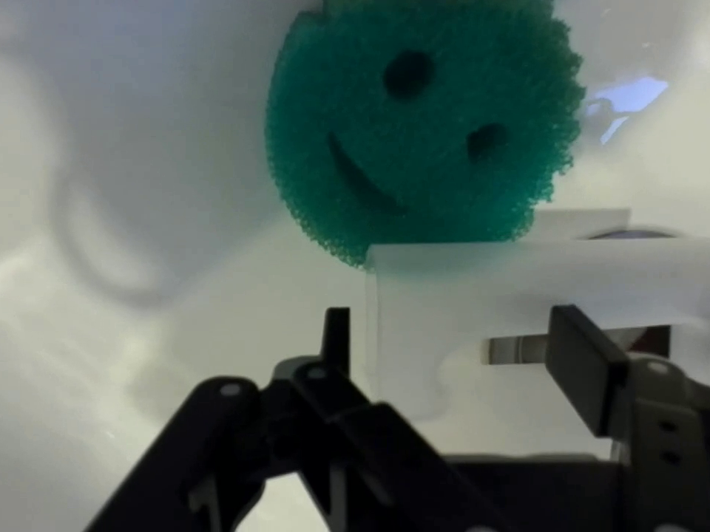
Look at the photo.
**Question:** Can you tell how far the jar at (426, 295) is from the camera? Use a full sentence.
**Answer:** The jar at (426, 295) appears at a camera distance of 16.4 cm.

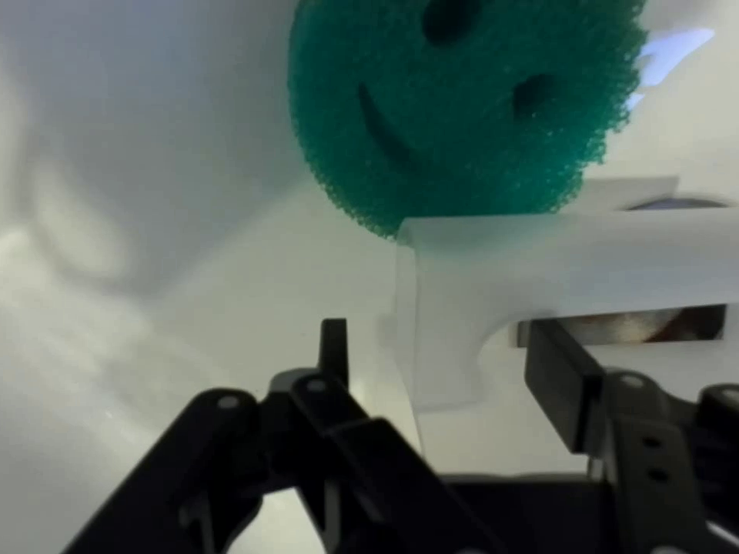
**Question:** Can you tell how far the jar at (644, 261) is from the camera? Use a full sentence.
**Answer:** The jar at (644, 261) appears at a camera distance of 16.0 cm.

